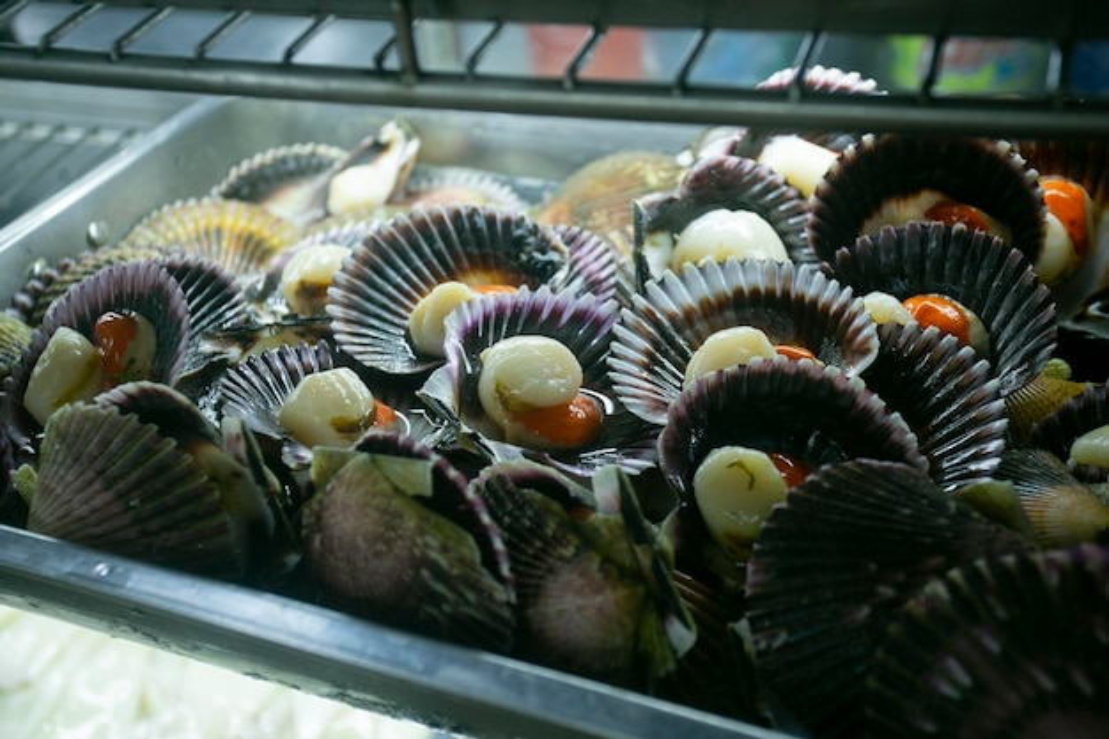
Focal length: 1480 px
does the spot at (294,334) exceed 30 cm in distance from the camera
(A) Yes (B) No
Answer: (A)
how far away is the spot at (868,155) from the camera in this shot
(A) 24.4 cm (B) 49.1 cm (C) 12.1 cm
Answer: (B)
The spot at (847,518) from the scallop shell at (730,305), distance?
(A) 24.0 cm (B) 16.0 cm (C) 35.9 cm (D) 10.7 cm
Answer: (D)
For this image, determine the depth of the scallop shell at (730,305).
(A) 22.7 cm (B) 10.8 cm (C) 47.7 cm (D) 100.0 cm
Answer: (C)
How far away from the viewer does the spot at (847,518) sit?
(A) 74.1 cm (B) 39.1 cm (C) 140.6 cm (D) 20.6 cm
Answer: (B)
I want to know how far the orange scallop roe at (564,422) is from the spot at (85,353).
(A) 53.8 cm (B) 97.5 cm (C) 16.4 cm (D) 29.7 cm
Answer: (C)
